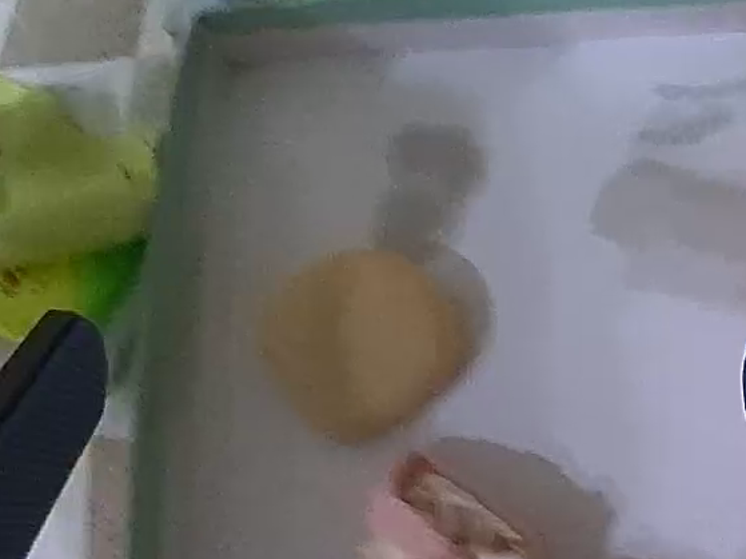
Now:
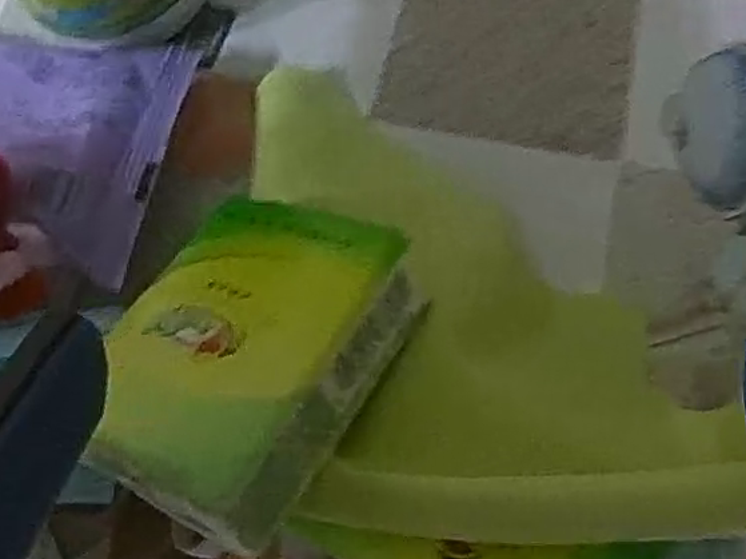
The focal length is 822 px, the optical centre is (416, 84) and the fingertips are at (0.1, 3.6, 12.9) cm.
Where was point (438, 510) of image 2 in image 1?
out of view
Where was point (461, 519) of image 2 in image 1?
out of view
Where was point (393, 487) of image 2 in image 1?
out of view
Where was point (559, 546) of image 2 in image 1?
[58, 258]
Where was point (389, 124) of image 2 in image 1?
[6, 70]
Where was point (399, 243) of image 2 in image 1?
out of view
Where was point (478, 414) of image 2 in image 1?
[17, 197]
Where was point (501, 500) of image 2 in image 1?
[13, 230]
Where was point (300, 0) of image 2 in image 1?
out of view
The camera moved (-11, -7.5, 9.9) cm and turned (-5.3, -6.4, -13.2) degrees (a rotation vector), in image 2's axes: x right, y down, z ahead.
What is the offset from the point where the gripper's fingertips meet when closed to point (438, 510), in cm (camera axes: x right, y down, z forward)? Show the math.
Same point in image 1: out of view, so can't triangulate
Depth ~ 12.8 cm
Right of the camera ~ 0.4 cm
Down from the camera ~ 7.3 cm
From the fingertips = (right, down, depth) - fingertips = (0.4, 7.3, 12.8) - (0.1, 3.6, 12.9) = (0.3, 3.7, -0.1) cm
If I closed now, would that point be between the fingertips? no
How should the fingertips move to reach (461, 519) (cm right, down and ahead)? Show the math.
Same point in image 1: out of view, so can't triangulate
Depth ~ 12.7 cm
Right of the camera ~ 0.8 cm
Down from the camera ~ 7.5 cm
From the fingertips = (right, down, depth) - fingertips = (0.8, 7.5, 12.7) - (0.1, 3.6, 12.9) = (0.7, 3.9, -0.2) cm
If I closed now, would that point be between the fingertips? no
